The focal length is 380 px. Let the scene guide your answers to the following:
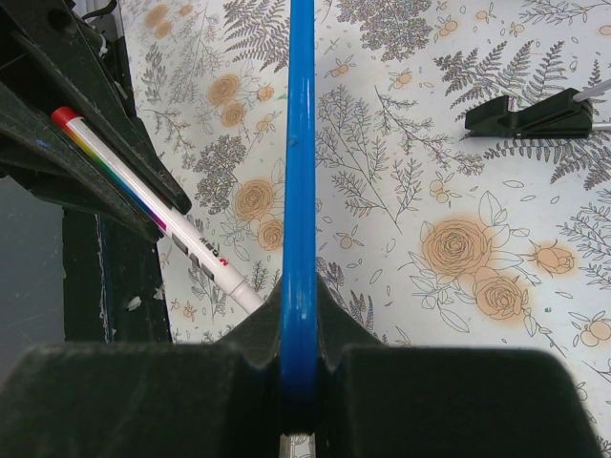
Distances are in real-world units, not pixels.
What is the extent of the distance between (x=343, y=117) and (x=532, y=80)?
143mm

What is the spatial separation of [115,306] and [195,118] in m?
0.207

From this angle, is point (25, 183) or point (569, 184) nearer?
point (25, 183)

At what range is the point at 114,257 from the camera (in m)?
0.377

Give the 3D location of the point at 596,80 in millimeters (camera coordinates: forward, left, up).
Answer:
(251, -197, 103)

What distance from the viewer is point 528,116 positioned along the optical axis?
0.779ft

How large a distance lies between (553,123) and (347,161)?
143 millimetres

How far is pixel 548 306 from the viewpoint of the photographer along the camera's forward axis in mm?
218

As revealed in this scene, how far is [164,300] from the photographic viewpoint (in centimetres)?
33.3

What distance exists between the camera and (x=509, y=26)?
0.291m

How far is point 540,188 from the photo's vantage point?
242mm

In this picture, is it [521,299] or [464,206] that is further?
[464,206]

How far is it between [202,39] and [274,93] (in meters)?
0.155

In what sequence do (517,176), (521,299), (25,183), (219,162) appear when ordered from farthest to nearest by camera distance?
1. (219,162)
2. (517,176)
3. (521,299)
4. (25,183)

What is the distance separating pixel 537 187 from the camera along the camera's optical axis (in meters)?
0.242

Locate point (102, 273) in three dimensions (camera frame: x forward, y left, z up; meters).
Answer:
(0.374, 0.204, -0.040)

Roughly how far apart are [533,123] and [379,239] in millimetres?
124

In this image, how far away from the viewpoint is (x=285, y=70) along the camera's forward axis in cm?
37.1

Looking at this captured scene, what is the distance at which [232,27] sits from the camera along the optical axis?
43.0cm

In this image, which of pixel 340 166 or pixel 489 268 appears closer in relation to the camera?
pixel 489 268

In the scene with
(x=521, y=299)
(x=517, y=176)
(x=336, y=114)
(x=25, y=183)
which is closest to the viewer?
(x=25, y=183)

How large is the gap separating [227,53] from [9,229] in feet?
1.157

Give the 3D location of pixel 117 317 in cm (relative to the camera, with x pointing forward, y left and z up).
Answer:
(34.8, 17.6, -7.8)
